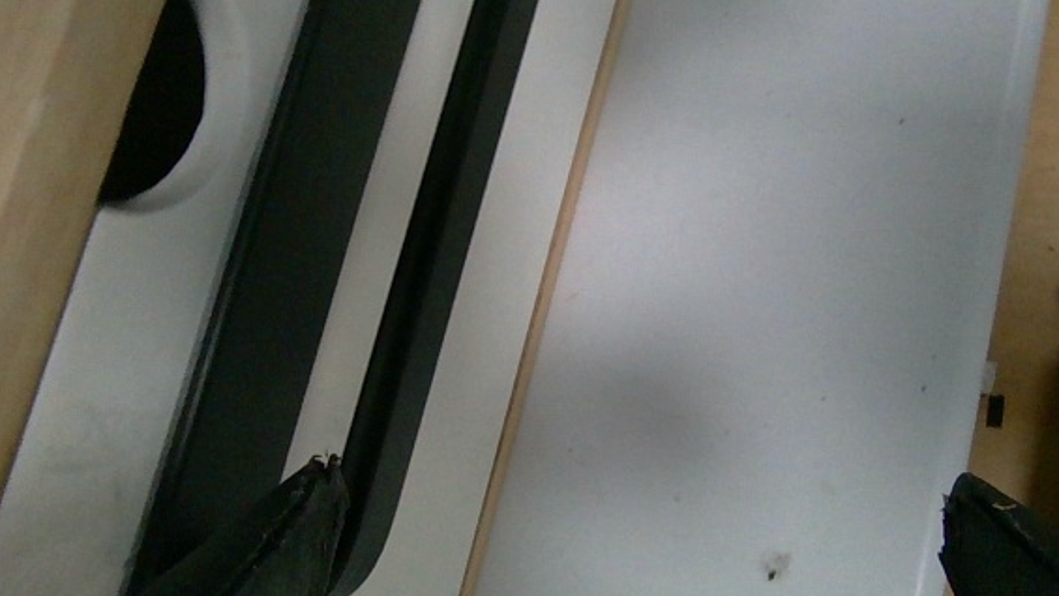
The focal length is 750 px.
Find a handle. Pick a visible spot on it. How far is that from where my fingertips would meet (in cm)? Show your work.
Where the fingertips would meet: at (629, 466), depth ≈ 10.2 cm
Handle: at (435, 223), depth ≈ 15.9 cm
Ahead = object depth - fingertip depth = 15.9 - 10.2 = 5.7 cm
Right of the fingertips ≈ -3.6 cm
Down from the fingertips ≈ -3.9 cm
Distance = √(ahead² + right² + down²) = √(5.7² + (-3.6)² + (-3.9)²) = 7.8 cm
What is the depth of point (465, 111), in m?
0.164
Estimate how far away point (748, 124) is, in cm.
28.9
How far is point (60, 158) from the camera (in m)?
0.095
